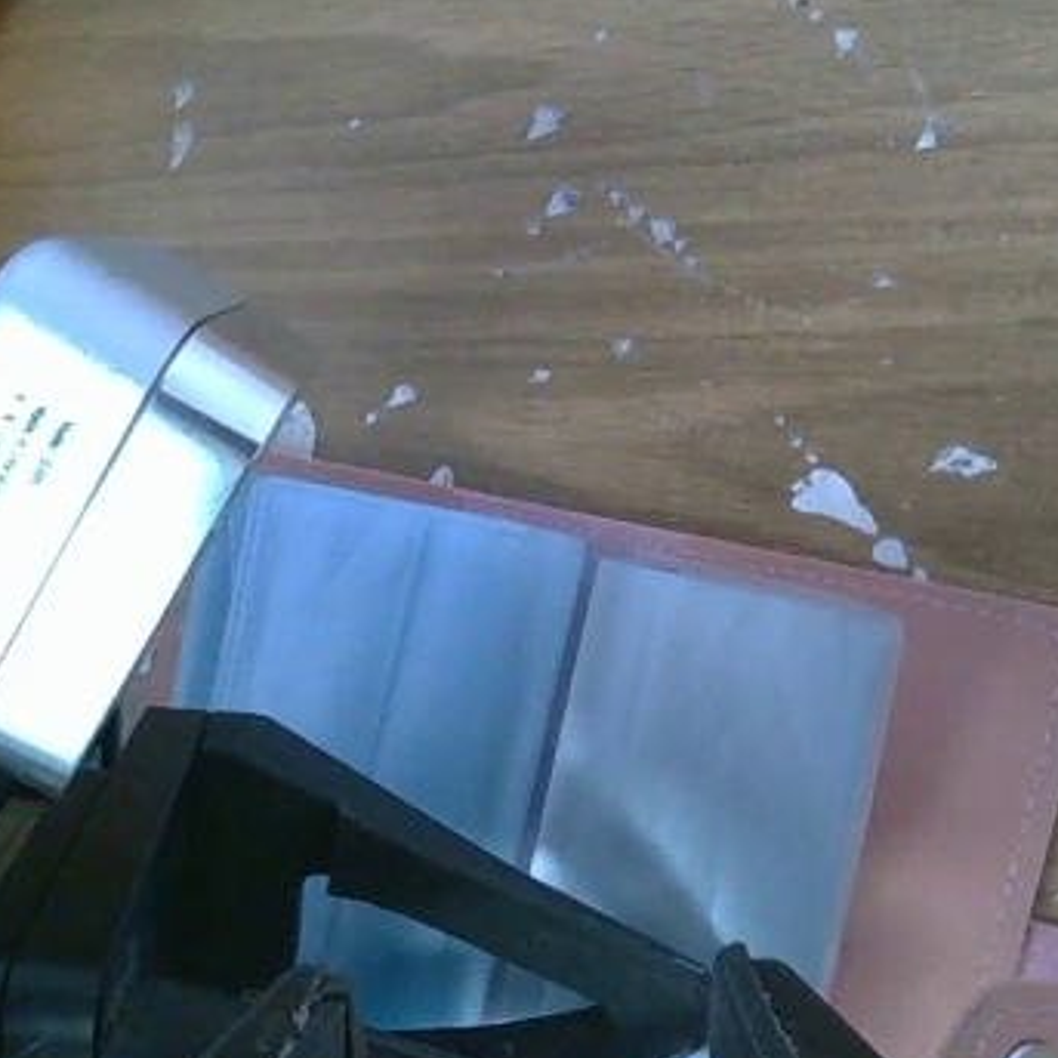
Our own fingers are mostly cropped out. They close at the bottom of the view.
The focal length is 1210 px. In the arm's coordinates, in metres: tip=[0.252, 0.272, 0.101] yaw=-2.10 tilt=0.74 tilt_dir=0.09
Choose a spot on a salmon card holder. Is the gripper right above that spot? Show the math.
Salmon card holder: at (791, 757)
Going straight down, the gripper lands at: (808, 917)
Gap right in the picture ≈ -0.001 m
Gap up in the picture ≈ 0.021 m
Picture right, in the arm's axes = (cos(yaw), sin(yaw)) = (cos(-2.10), sin(-2.10)) = (-0.505, -0.863)
Picture up, in the arm's axes = (-sin(yaw), cos(yaw)) = (0.863, -0.505)
Move = gap right · picture right + gap up · picture up = -0.001 · (-0.505, -0.863) + 0.021 · (0.863, -0.505) = (0.019, -0.010) m
Target = tip + move = (0.252, 0.272) + (0.019, -0.010) = (0.271, 0.262) m
Distance to move = √(0.019² + (-0.010)²) = 0.021 m
Lined up (within 0.02 m)? 0.021 ≥ 0.02, so no
